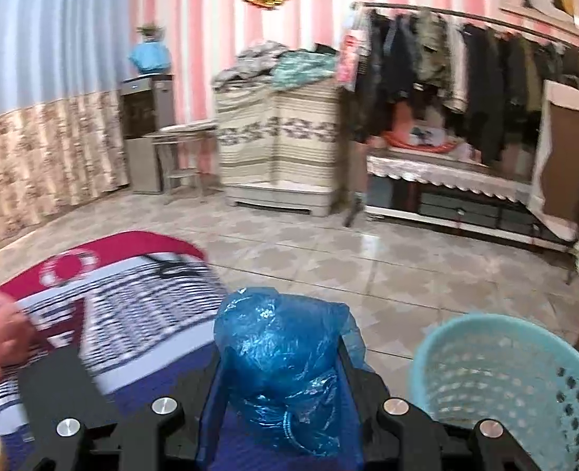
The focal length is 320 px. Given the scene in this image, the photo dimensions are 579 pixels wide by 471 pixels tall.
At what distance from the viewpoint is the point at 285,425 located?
0.307 feet

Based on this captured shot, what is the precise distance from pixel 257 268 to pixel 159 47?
2178mm

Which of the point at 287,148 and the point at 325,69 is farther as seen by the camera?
the point at 287,148

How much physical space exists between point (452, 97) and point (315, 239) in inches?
42.70

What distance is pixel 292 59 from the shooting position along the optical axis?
1737 mm

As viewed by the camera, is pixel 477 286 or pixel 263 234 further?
pixel 263 234

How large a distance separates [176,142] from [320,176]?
3.994 feet

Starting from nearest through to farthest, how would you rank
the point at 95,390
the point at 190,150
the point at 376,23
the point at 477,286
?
the point at 95,390, the point at 477,286, the point at 376,23, the point at 190,150

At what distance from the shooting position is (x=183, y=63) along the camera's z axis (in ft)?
7.861

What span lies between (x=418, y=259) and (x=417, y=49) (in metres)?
1.111

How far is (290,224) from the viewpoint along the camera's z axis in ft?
6.204

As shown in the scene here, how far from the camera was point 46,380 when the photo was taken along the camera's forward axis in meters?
0.203

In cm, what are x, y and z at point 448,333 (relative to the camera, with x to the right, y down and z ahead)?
(17.2, 10.1, 30.7)

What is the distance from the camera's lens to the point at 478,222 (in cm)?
172.4

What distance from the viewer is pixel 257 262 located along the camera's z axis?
148.3cm

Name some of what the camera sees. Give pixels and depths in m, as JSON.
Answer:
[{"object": "striped bed", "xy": [153, 300], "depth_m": 0.327}, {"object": "basket", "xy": [516, 394], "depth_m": 0.312}, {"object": "crumpled blue plastic bag", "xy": [284, 358], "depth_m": 0.098}]

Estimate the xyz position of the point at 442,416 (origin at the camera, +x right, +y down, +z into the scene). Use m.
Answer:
(0.214, 0.242, 0.360)

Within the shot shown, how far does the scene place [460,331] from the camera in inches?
12.48
